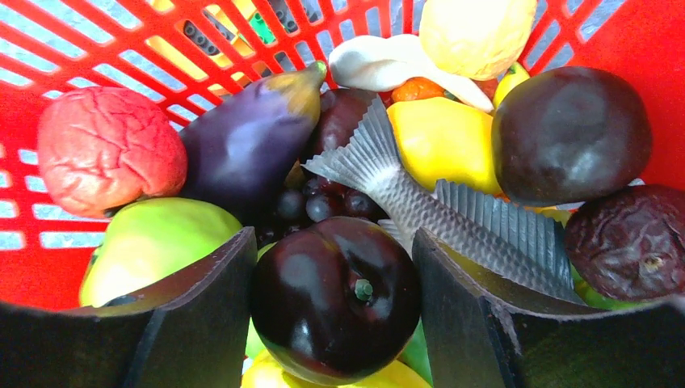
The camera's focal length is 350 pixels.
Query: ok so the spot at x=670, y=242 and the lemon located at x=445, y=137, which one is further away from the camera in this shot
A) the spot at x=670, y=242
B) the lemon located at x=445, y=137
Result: B
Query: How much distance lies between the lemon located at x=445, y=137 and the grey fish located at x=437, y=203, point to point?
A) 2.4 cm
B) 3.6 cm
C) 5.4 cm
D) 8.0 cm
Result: B
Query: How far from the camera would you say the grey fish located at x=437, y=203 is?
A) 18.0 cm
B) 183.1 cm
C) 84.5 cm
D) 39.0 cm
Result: A
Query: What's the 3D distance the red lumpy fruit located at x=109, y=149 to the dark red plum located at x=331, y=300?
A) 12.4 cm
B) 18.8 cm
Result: A
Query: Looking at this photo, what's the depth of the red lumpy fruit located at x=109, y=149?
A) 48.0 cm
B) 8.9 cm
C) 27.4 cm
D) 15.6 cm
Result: D
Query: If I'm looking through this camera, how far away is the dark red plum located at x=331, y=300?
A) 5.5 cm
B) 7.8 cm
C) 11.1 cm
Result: C
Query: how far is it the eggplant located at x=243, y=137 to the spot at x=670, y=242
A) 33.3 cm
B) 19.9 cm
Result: B
